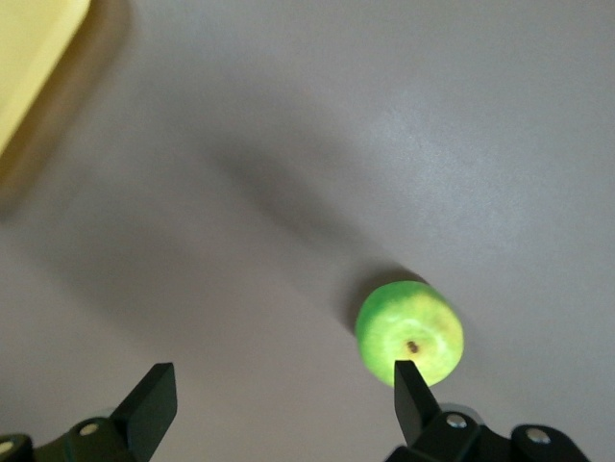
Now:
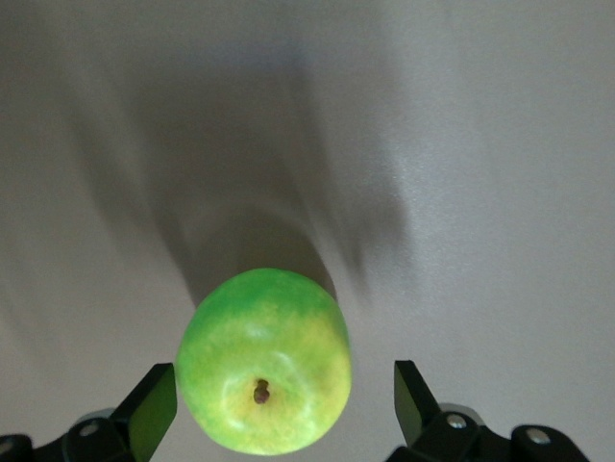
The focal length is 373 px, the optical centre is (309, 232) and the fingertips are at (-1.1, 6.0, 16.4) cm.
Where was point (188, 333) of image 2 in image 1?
[359, 337]
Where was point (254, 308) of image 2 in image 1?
[383, 306]
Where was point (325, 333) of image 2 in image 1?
[426, 299]
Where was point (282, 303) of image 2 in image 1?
[396, 296]
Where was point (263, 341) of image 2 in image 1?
[397, 319]
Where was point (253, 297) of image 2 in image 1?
[380, 302]
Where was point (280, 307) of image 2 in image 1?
[396, 299]
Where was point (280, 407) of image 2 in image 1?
[426, 350]
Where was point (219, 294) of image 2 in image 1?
[362, 310]
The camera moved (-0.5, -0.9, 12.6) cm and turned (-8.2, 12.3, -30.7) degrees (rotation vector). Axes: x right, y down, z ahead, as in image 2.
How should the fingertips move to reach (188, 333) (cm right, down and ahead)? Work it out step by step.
In image 1: (359, 337)
Lens distortion: small
Corrected for the turn = (359, 337) rotated by (8.2, -12.3, 30.7) degrees = (236, 274)
Disparity in y = 274 - 333 = -59 px
Pixels from centre = 274 - 232 = 42 px
Depth = (focal length * move down - pixels from centre * move ahead) / disparity = (373 * (-0.9) - 42 * 12.6) / (-59) = (-335.7 - 529.2) / (-59) = -864.9 / (-59) = 14.7 cm
Right of the camera = (x - centre x) * depth / focal length = (188 - 309) * 14.7 / 373 = -4.8 cm
Down from the camera = (y - centre y) * depth / focal length = (333 - 232) * 14.7 / 373 = 4.0 cm
From the fingertips = (right, down, depth) - fingertips = (-4.8, 4.0, 14.7) - (-1.1, 6.0, 16.4) = (-3.7, -2.0, -1.7) cm
Would the fingertips close on that exact spot? no
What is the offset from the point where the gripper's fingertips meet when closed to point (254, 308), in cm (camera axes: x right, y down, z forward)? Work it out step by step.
In image 1: (383, 306)
Lens distortion: small
Corrected for the turn = (383, 306) rotated by (8.2, -12.3, 30.7) degrees = (272, 259)
Disparity in y = 259 - 308 = -49 px
Pixels from centre = 259 - 232 = 27 px
Depth = (focal length * move down - pixels from centre * move ahead) / disparity = (373 * (-0.9) - 27 * 12.6) / (-49) = (-335.7 - 340.2) / (-49) = -675.9 / (-49) = 13.8 cm
Right of the camera = (x - centre x) * depth / focal length = (254 - 309) * 13.8 / 373 = -2.0 cm
Down from the camera = (y - centre y) * depth / focal length = (308 - 232) * 13.8 / 373 = 2.8 cm
From the fingertips = (right, down, depth) - fingertips = (-2.0, 2.8, 13.8) - (-1.1, 6.0, 16.4) = (-0.9, -3.2, -2.6) cm
Would the fingertips close on that exact spot? no
